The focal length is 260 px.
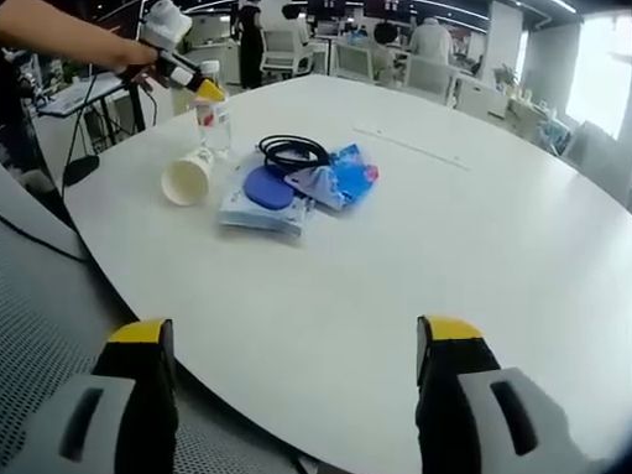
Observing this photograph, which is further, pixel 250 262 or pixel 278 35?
pixel 278 35

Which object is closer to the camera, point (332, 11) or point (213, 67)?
point (213, 67)

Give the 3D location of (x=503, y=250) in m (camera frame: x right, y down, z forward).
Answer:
(0.286, 0.029, 0.321)

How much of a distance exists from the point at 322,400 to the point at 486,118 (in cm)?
332.5

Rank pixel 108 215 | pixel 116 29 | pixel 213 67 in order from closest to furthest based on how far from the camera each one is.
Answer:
pixel 108 215, pixel 213 67, pixel 116 29

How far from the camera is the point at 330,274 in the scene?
278 mm

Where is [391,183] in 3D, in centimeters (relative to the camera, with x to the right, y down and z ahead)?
(12.8, -8.7, 42.0)

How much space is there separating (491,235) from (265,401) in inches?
14.85

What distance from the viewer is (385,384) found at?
0.636 feet

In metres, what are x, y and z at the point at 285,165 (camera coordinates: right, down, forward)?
(-0.045, -0.106, 0.374)

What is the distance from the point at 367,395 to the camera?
0.610 ft

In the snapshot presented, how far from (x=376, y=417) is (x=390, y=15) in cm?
360.6

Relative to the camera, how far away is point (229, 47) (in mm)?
3390

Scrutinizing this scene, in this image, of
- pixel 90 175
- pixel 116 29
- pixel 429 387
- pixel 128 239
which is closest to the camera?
pixel 429 387

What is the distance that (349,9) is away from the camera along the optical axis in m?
2.444

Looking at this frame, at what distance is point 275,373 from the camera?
0.195m

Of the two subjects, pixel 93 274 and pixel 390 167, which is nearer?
pixel 93 274

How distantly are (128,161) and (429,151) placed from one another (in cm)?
66.0

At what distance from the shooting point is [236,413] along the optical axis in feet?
0.544

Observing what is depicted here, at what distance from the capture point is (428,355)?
0.300ft

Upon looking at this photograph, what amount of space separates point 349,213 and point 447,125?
614mm

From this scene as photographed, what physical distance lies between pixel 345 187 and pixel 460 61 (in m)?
5.513

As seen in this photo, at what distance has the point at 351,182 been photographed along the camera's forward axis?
379 mm
